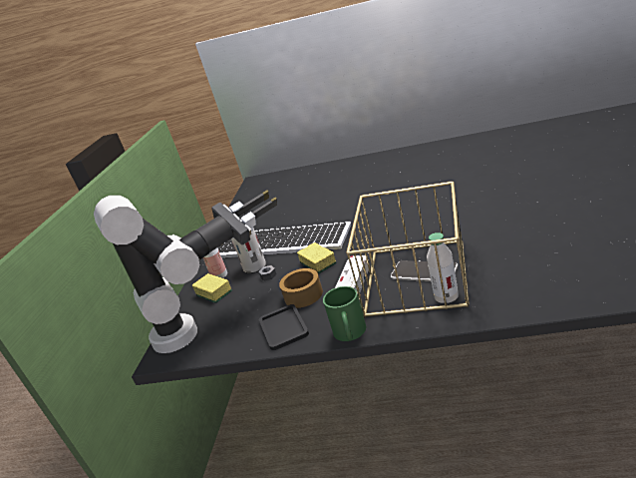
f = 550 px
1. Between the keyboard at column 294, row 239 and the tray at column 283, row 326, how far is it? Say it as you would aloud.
Thirty-nine centimetres.
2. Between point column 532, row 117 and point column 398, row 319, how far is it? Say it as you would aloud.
One hundred fourteen centimetres.
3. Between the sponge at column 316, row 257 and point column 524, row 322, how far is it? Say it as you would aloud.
Fifty-six centimetres.
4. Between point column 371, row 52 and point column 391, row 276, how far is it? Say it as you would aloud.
Ninety-four centimetres.
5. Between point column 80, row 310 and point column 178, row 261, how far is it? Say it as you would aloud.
Forty-eight centimetres.
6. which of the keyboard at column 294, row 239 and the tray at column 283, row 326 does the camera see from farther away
The keyboard.
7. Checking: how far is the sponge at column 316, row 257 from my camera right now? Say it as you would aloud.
One hundred forty-three centimetres.
